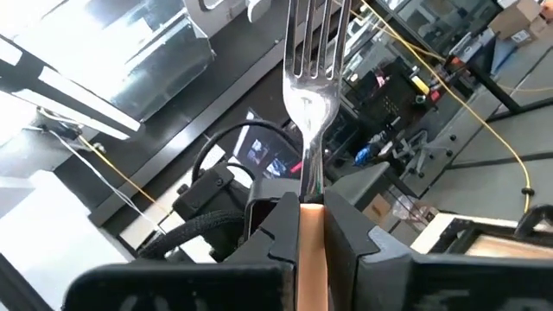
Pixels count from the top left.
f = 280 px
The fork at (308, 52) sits 0.12 m from the camera.
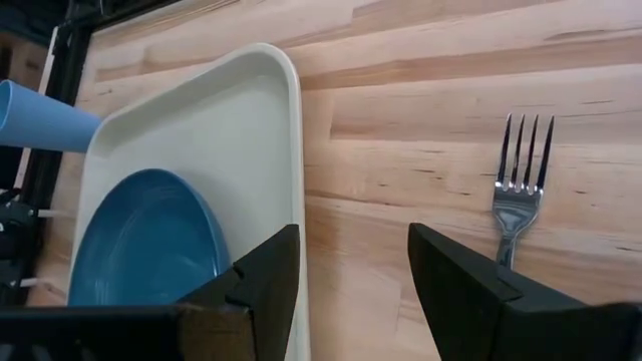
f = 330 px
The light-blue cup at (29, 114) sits 0.40 m from the camera.
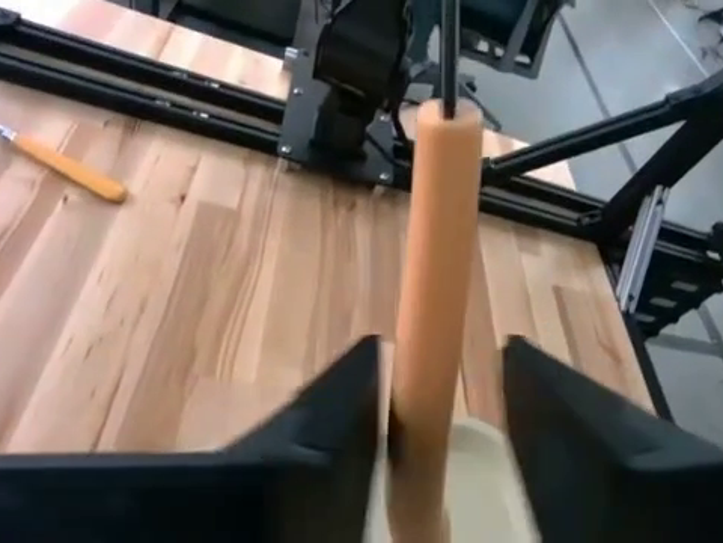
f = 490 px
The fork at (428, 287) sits 0.09 m from the camera.
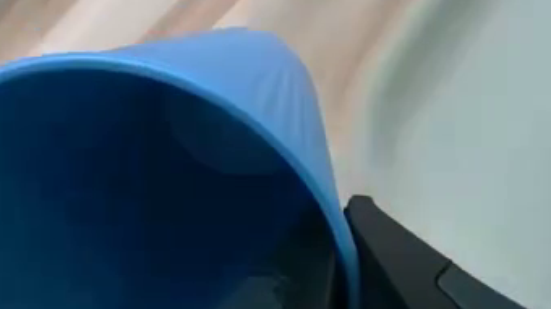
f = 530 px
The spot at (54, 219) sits 0.12 m from the camera.
